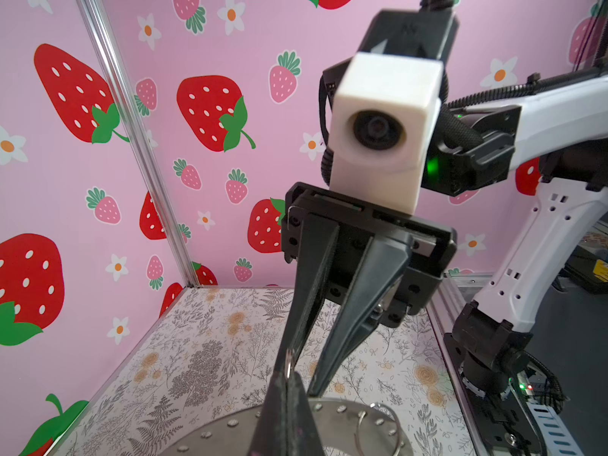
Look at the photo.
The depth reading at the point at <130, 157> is 681 mm.
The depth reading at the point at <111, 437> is 436 mm.
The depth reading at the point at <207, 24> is 568 mm.
